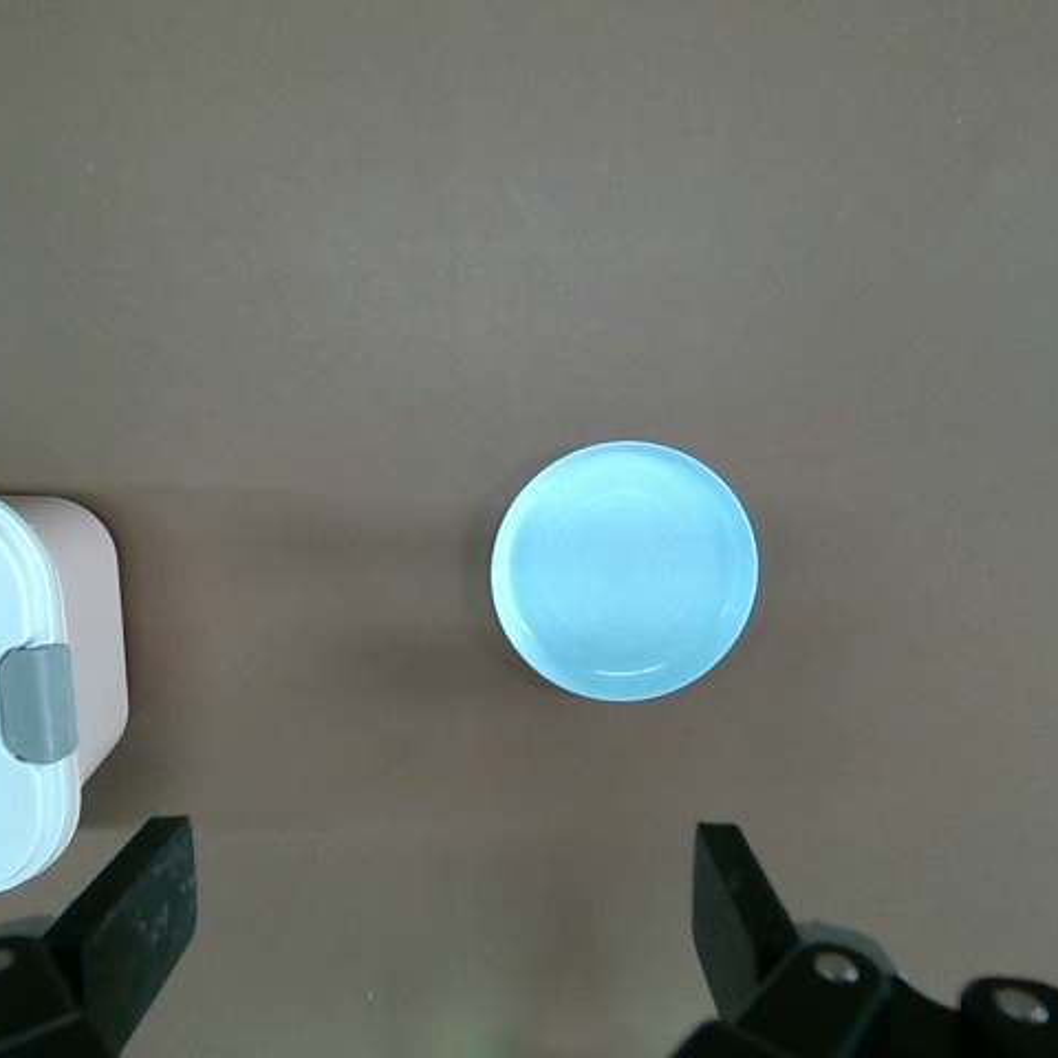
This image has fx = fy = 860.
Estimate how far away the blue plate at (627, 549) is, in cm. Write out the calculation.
Physical span ≈ 18.5 cm
Opposite edges: (492, 570), (757, 570)
Apparent span = 757 - 492 = 265 px
Distance from the camera = focal length · physical span / apparent span = 860 · 18.5 / 265 = 60.0 cm
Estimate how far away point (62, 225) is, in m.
0.58
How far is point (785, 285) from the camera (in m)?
0.58
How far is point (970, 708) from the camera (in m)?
0.63
